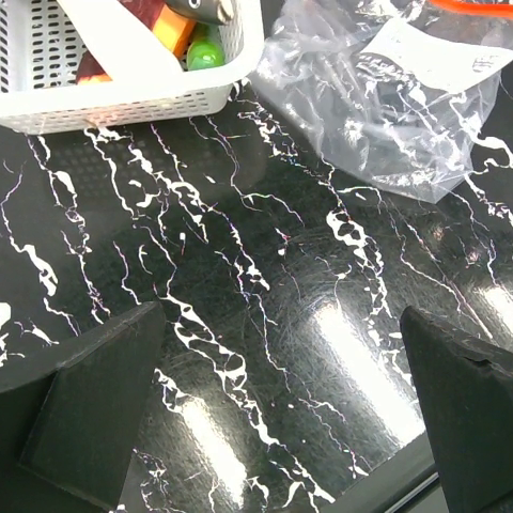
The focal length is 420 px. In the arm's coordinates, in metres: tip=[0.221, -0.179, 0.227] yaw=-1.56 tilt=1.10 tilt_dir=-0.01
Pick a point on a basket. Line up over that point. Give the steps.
Basket: at (104, 102)
Going straight down, the gripper lands at: (273, 340)
Offset right in the image: about -0.124 m
Offset up in the image: about 0.158 m
Image right, in the arm's axes = (cos(yaw), sin(yaw)) = (cos(-1.56), sin(-1.56)) = (0.011, -1.000)
Image up, in the arm's axes = (-sin(yaw), cos(yaw)) = (1.000, 0.011)
Move = offset right * image right + offset up * image up = -0.124 * (0.011, -1.000) + 0.158 * (1.000, 0.011) = (0.157, 0.126) m
New position = tip + move = (0.221, -0.179) + (0.157, 0.126) = (0.378, -0.053) m
Distance to move = sqrt(0.157^2 + 0.126^2) = 0.201 m
Lined up before the move (within 0.02 m)? 0.201 >= 0.02, so no
